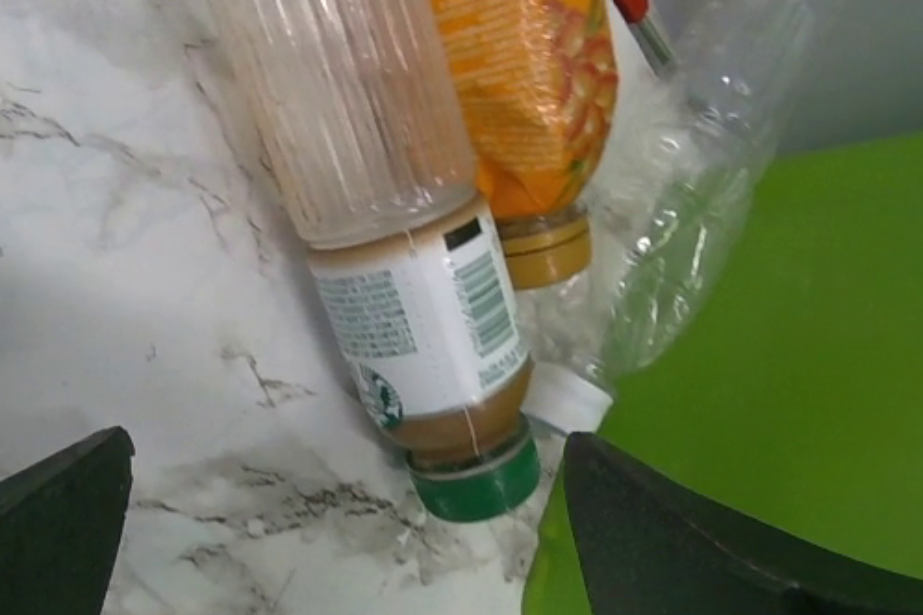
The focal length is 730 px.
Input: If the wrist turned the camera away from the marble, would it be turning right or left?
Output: right
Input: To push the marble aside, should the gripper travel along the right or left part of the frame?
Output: left
